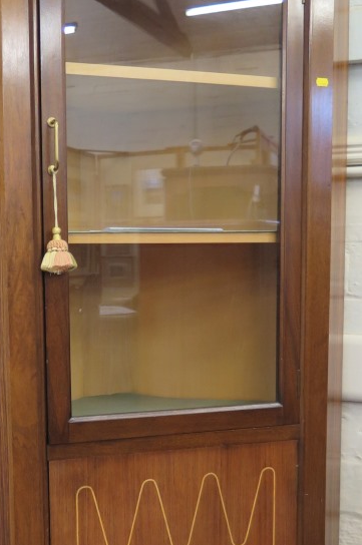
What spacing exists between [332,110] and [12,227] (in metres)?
0.55

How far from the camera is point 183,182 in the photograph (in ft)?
4.59

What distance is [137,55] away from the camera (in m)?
1.36

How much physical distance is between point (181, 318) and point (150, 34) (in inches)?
18.5

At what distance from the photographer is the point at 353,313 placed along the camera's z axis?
165 cm

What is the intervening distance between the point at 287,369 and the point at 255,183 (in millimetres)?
314

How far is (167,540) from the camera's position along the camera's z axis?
4.26ft

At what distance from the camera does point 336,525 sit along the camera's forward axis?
1.49 meters

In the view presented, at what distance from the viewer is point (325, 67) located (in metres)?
1.35

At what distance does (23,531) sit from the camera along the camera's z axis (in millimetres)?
1210

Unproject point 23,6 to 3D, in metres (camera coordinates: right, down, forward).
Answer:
(-0.22, -0.37, 1.19)

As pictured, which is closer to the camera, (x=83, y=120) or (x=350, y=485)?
(x=83, y=120)

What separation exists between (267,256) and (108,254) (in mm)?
265

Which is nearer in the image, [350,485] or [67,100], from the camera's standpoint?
[67,100]

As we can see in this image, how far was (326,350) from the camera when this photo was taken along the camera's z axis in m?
1.37

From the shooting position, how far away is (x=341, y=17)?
1415 mm

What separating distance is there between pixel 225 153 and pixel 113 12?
0.94 ft

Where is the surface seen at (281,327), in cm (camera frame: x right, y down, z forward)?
(16, 9, 135)

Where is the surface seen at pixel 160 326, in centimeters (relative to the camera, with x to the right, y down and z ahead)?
(-3, 9, 142)

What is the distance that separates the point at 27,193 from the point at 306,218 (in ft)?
1.48
